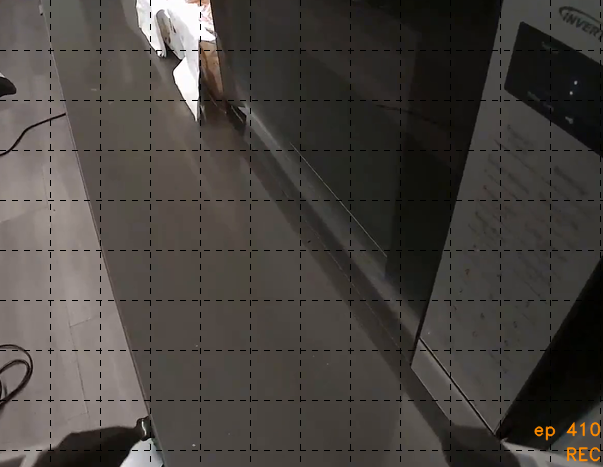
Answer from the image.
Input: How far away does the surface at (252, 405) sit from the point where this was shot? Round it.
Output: 38 cm
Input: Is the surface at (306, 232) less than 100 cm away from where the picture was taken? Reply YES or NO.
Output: YES
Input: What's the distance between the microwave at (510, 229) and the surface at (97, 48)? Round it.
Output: 87 cm
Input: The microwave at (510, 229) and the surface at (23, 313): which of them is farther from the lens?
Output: the surface at (23, 313)
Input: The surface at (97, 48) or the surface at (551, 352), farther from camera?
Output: the surface at (97, 48)
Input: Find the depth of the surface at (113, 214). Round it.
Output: 55 cm
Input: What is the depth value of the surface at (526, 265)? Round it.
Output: 23 cm
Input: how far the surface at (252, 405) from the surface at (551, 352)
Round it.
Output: 23 cm
